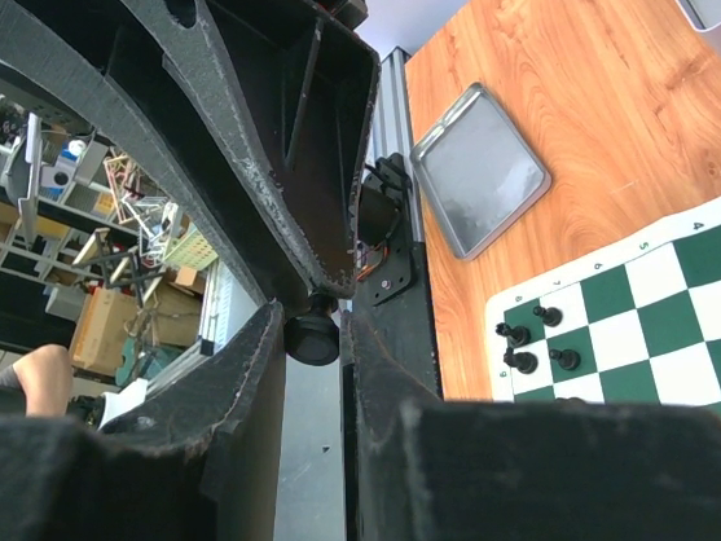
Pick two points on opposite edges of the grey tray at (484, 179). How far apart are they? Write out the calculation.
True size ≈ 12.1 cm
Opposite edges: (432, 208), (517, 130)
Apparent size = √((517 - 432)² + (208 - 130)²) = 115 px
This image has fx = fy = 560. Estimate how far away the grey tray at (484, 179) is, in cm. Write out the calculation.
Distance from the camera = focal length × true size / apparent size = 560 × 12.1 / 115 = 58.9 cm
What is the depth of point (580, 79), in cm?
51.0
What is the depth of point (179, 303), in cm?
333.1
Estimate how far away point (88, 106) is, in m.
0.154
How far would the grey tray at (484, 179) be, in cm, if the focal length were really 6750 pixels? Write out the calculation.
Distance from the camera = focal length × true size / apparent size = 6750 × 12.1 / 115 = 710.2 cm
